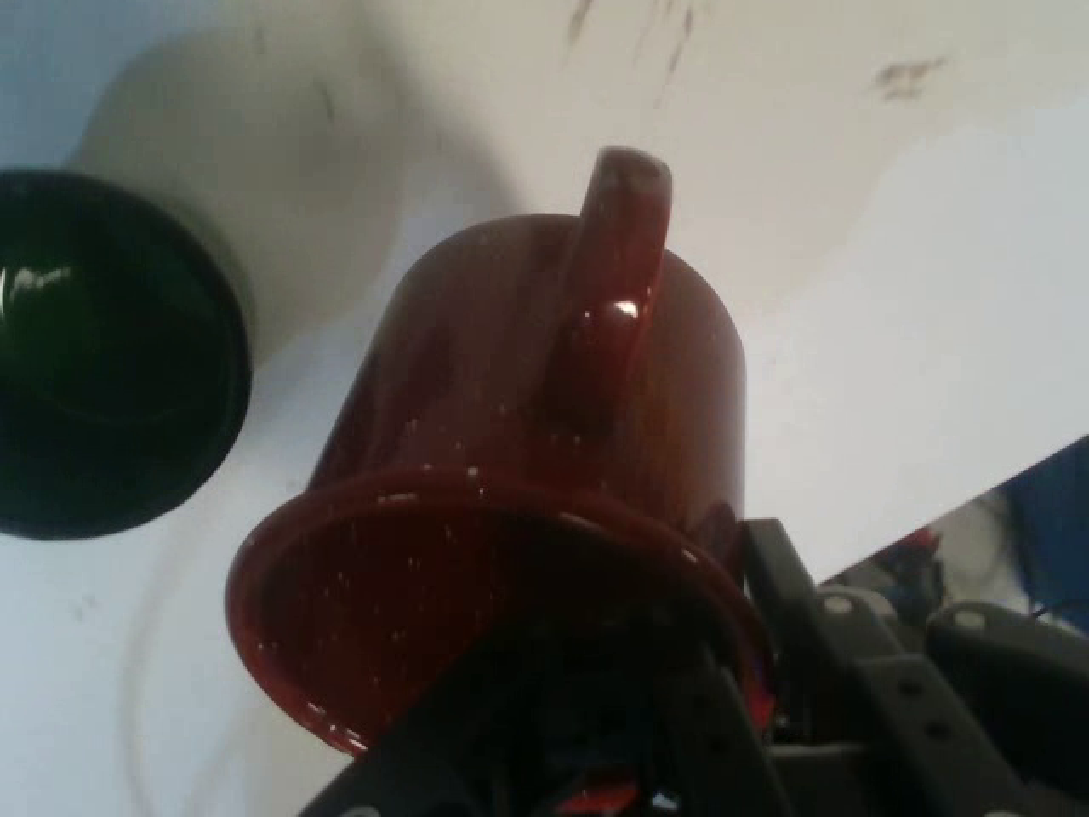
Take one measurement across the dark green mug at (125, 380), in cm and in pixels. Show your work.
Real size ≈ 8.5 cm
Edge pixels: (125, 193), (125, 530)
Apparent size = 530 − 193 = 337 px
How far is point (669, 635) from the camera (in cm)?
13.8
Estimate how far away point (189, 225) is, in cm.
31.5
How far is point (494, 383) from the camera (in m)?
0.154
